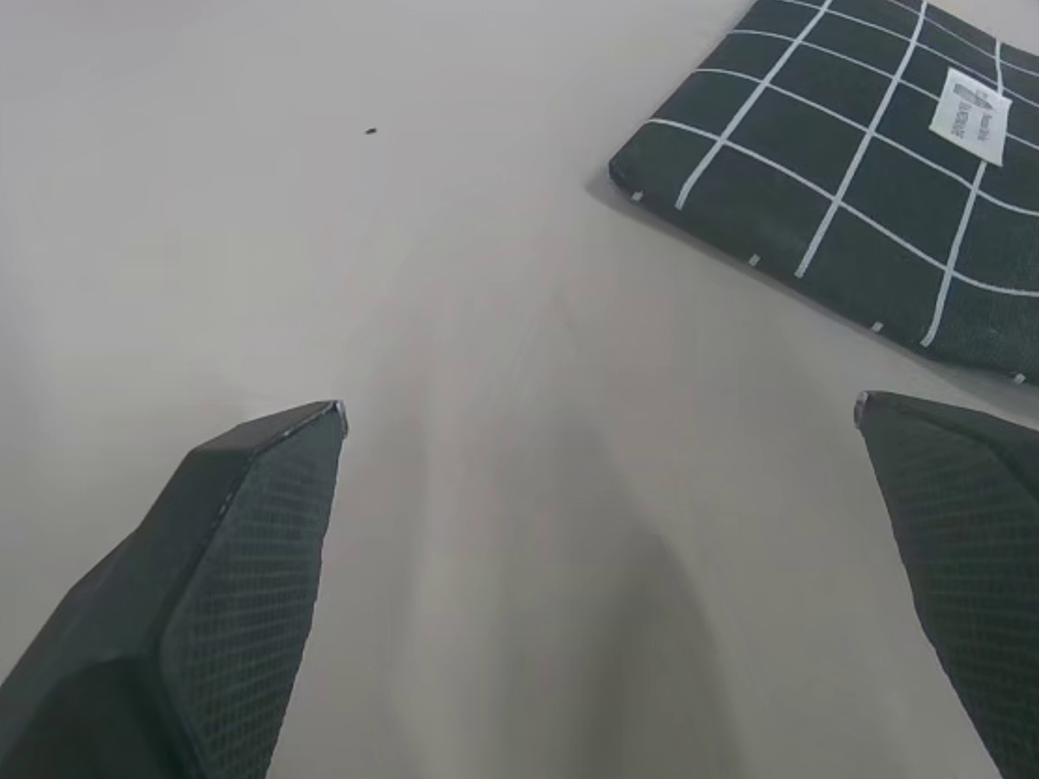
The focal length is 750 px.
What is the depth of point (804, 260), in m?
0.19
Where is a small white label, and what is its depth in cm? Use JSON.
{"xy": [970, 118], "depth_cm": 24.8}
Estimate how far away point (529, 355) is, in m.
0.15
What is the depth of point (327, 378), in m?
0.14
